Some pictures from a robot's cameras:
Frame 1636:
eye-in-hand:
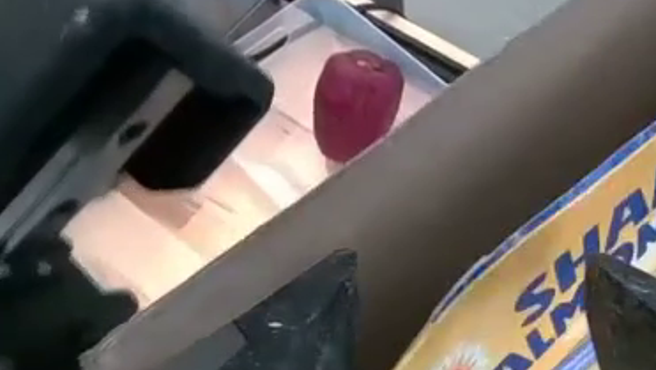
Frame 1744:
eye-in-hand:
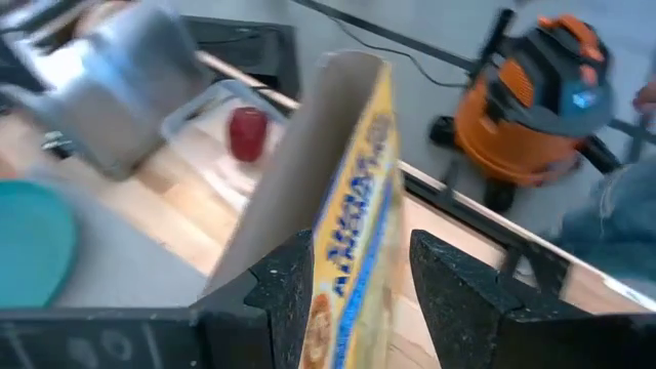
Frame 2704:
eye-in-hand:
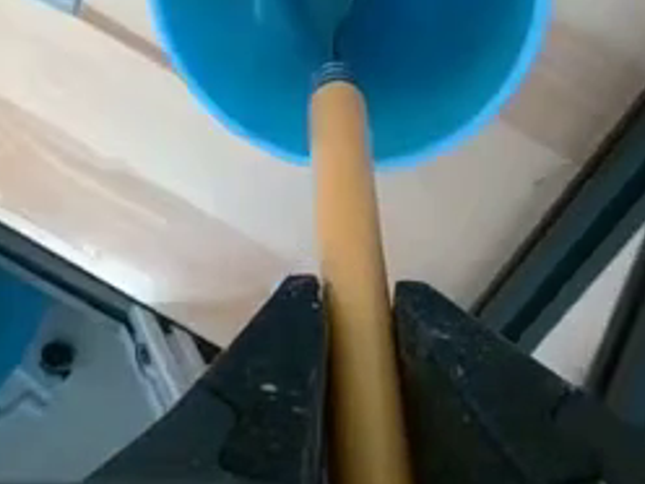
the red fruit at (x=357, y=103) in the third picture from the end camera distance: 40.1 cm
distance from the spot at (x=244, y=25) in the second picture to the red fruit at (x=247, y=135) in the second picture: 79.4 cm
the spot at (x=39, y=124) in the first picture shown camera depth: 11.8 cm
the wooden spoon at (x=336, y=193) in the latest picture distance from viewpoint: 11.1 cm
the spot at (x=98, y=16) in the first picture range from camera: 11.0 cm
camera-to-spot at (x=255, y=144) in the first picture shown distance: 48.3 cm
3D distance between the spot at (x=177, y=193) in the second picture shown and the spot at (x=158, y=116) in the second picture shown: 13.0 cm
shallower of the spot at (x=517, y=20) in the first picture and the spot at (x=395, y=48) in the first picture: the spot at (x=395, y=48) in the first picture
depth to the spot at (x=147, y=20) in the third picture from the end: 11.5 cm
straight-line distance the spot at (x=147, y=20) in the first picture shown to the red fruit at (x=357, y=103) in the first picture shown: 29.2 cm
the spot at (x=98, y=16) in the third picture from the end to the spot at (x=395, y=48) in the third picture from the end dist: 40.0 cm
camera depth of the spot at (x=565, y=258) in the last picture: 27.7 cm
